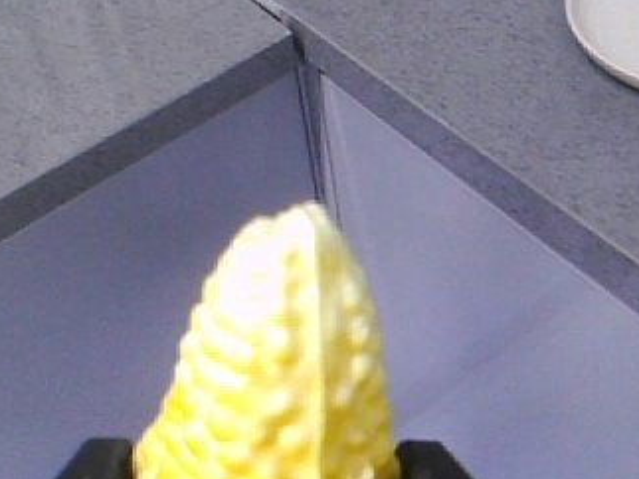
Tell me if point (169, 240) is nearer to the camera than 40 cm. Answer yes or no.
no
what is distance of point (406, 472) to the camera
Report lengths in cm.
The camera is 10.9 cm from point (406, 472).
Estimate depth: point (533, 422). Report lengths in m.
Depth: 0.867 m.
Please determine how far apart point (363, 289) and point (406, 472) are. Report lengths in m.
Roughly 0.021 m.
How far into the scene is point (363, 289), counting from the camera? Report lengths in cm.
That's 10.5 cm.
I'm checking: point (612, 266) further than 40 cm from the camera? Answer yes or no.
yes
